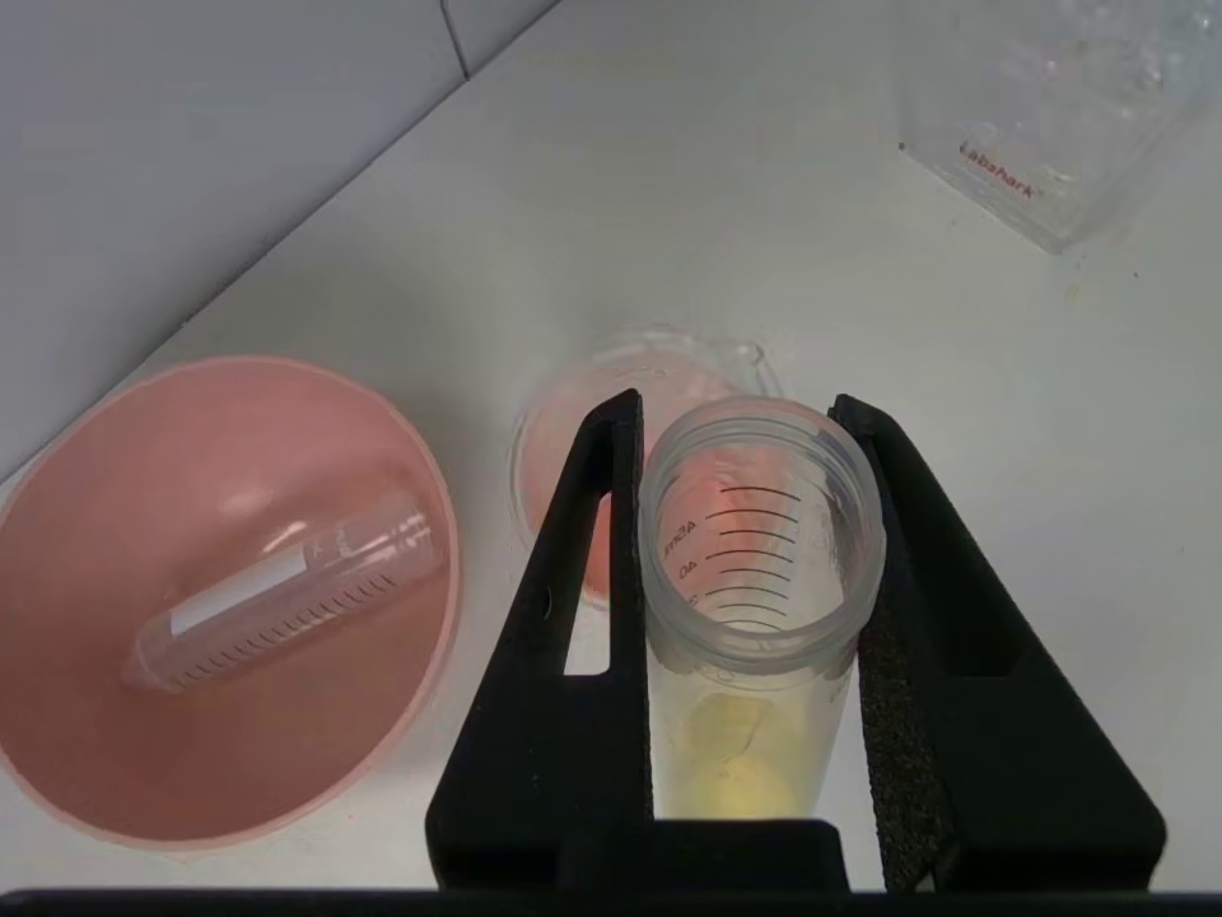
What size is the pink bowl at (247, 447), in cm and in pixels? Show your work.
Physical span ≈ 14.6 cm
Opposite edges: (56, 446), (372, 762)
Span in pixels = sqrt((372 - 56)^2 + (762 - 446)^2) = 447 px
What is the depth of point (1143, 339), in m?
0.341
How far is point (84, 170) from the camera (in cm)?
27.7
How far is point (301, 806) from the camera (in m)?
0.224
